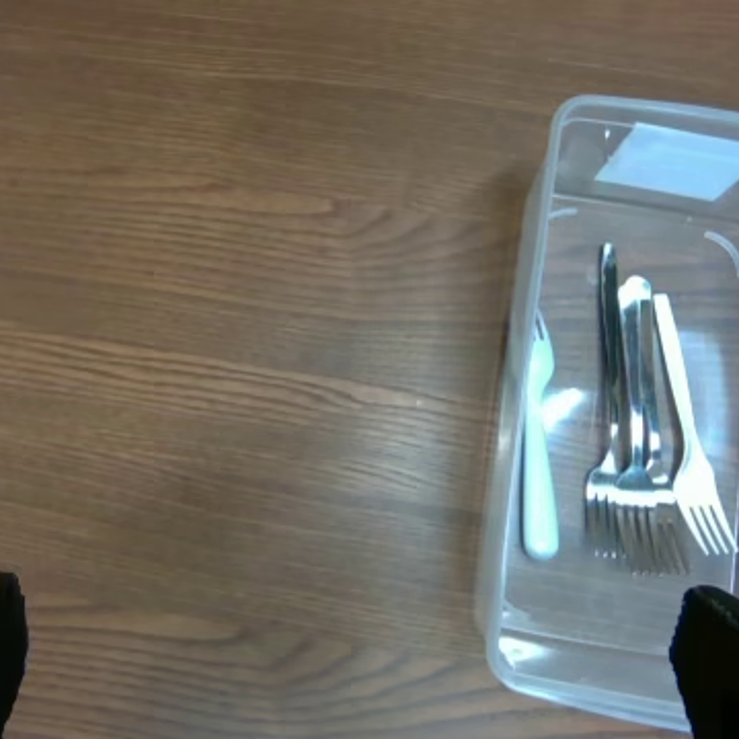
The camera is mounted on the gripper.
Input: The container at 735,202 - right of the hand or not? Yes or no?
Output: Yes.
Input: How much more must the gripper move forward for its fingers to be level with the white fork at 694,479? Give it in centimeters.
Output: Roughly 27.6 cm.
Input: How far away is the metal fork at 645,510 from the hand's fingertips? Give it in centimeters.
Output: Roughly 37.2 cm.
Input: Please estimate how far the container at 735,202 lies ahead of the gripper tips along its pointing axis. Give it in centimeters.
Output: Roughly 37.0 cm.
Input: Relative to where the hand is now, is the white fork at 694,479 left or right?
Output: Right.
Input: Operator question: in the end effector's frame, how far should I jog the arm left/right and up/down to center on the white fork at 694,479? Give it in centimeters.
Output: Right 21.4 cm, down 17.3 cm.
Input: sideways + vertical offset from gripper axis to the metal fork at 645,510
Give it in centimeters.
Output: Right 18.2 cm, down 18.8 cm.
